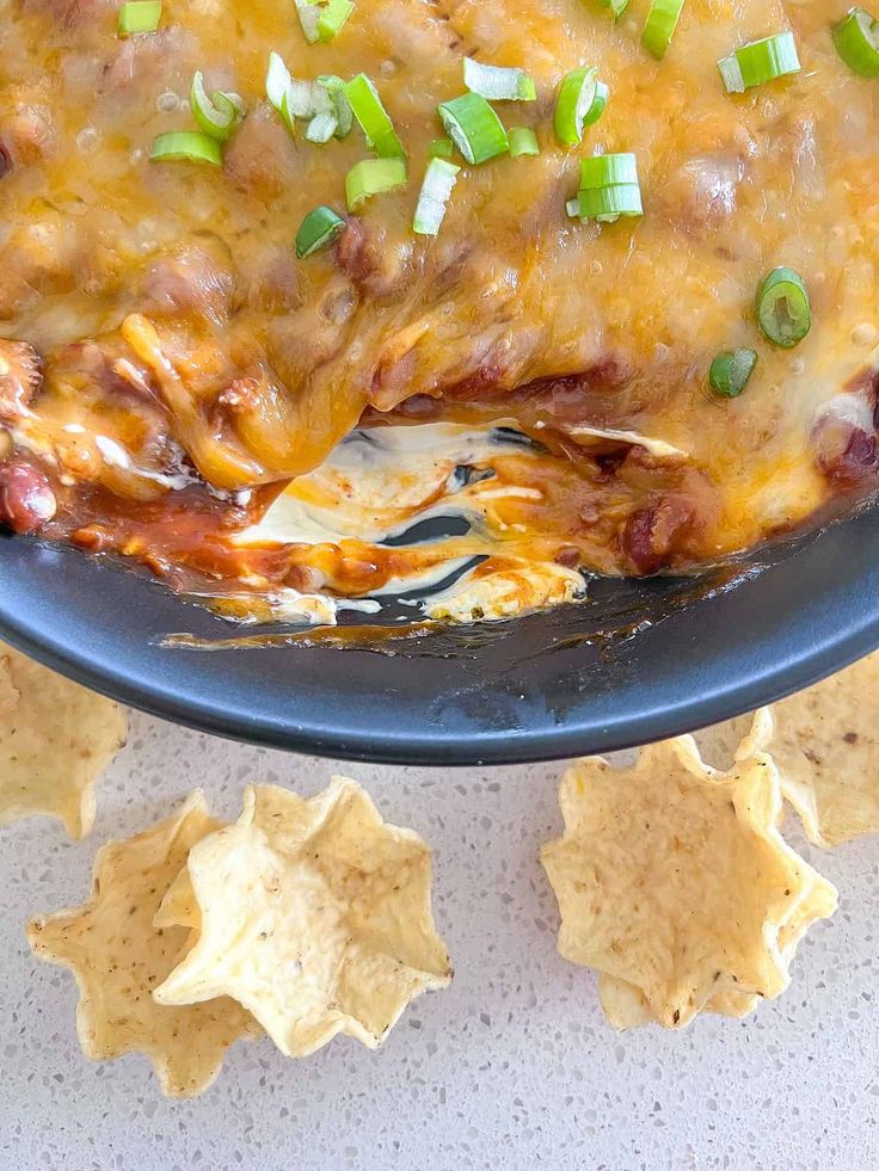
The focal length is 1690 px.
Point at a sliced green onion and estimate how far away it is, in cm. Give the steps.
Pixel: (373, 118)
Edge pixels: (352, 78), (393, 158)
Apparent size = √((393 − 352)² + (158 − 78)²) = 90 px
Actual size ≈ 1.4 cm
Distance from the camera = focal length × actual size / apparent size = 1690 × 1.4 / 90 = 26.3 cm
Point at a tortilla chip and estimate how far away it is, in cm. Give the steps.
Pixel: (140, 960)
Edge pixels: (121, 843), (166, 1094)
Apparent size = √((166 − 121)² + (1094 − 843)²) = 255 px
Actual size ≈ 4.8 cm
Distance from the camera = focal length × actual size / apparent size = 1690 × 4.8 / 255 = 31.8 cm
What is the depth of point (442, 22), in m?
0.271
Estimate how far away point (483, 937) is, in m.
0.333
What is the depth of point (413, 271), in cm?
27.5
